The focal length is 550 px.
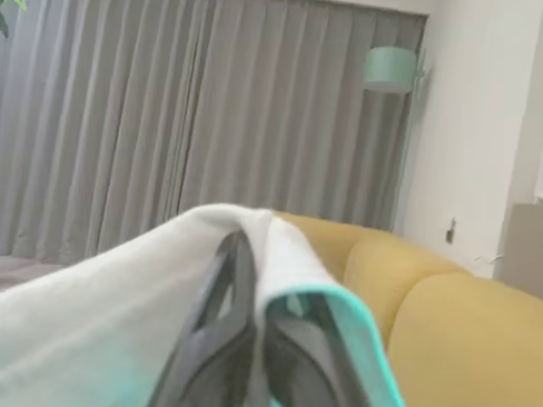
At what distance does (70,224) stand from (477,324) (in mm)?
3206

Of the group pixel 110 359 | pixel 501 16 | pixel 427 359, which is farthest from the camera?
pixel 501 16

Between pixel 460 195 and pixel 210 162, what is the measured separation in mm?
1850

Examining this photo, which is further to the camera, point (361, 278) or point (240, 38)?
point (240, 38)

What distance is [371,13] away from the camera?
3.514 m

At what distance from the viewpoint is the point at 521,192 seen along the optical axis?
166.1 cm

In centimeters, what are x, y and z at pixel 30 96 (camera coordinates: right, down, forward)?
(-162.8, -72.5, 365.0)

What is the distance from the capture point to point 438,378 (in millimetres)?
997

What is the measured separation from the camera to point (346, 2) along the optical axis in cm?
348.8

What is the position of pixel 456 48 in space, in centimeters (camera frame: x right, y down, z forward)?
(88.1, -74.0, 263.2)

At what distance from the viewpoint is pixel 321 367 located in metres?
0.072

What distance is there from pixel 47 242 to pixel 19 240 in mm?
198

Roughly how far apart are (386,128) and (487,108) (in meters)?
1.534

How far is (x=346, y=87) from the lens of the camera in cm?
353.9

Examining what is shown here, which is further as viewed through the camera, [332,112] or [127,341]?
[332,112]

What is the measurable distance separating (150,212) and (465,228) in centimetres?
220.5

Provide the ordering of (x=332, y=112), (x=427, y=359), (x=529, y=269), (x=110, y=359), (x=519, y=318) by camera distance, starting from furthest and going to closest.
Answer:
(x=332, y=112) → (x=529, y=269) → (x=427, y=359) → (x=519, y=318) → (x=110, y=359)

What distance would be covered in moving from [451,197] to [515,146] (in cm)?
62.9

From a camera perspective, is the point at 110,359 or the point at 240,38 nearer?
the point at 110,359

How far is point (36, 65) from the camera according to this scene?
11.956 ft

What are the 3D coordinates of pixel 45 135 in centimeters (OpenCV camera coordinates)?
(-152.9, -46.2, 365.5)

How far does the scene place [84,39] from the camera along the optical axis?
3626mm

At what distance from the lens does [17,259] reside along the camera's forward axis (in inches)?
140.69
